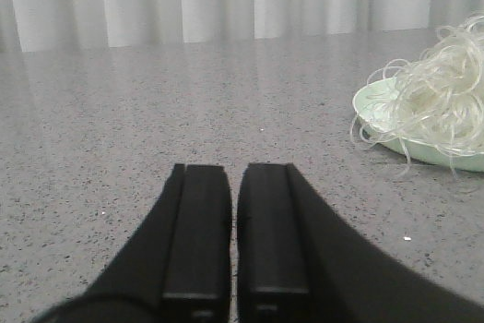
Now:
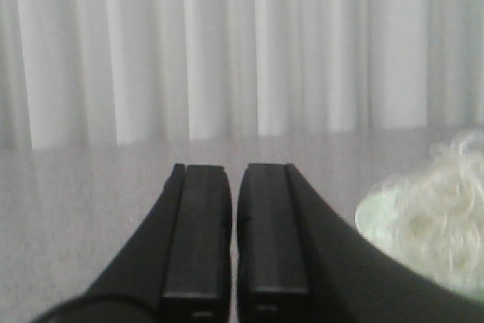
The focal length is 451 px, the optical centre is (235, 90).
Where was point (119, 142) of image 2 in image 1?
[110, 44]
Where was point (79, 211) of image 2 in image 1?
[73, 104]
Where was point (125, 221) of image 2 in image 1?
[120, 111]
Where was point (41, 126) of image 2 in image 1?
[29, 29]
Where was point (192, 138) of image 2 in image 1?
[186, 42]
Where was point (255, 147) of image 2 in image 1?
[252, 48]
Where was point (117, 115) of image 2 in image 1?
[108, 17]
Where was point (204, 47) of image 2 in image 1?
out of view
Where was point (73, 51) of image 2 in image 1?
out of view
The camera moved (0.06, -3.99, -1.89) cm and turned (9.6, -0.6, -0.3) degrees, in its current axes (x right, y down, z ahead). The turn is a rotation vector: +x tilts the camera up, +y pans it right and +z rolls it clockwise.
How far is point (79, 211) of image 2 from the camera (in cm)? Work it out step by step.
In image 1: (73, 104)
Lens distortion: small
Without the rotation = (73, 104) rotated by (-9.6, 0.6, 0.3) degrees = (75, 180)
Parallax in y = 180 - 211 = -31 px
Pixels from centre = 180 - 90 = 90 px
Depth = (focal length * move down - pixels from centre * move ahead) / parallax = (451 * (-3.99) - 90 * (-1.89)) / (-31) = (-1799.49 - (-170.1)) / (-31) = -1629.39 / (-31) = 52.6 cm
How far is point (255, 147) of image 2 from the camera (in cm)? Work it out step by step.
In image 1: (252, 48)
Lens distortion: small
Without the rotation = (252, 48) rotated by (-9.6, 0.6, 0.3) degrees = (257, 124)
Parallax in y = 124 - 147 = -23 px
Pixels from centre = 124 - 90 = 34 px
Depth = (focal length * move down - pixels from centre * move ahead) / parallax = (451 * (-3.99) - 34 * (-1.89)) / (-23) = (-1799.49 - (-64.26)) / (-23) = -1735.23 / (-23) = 75.4 cm
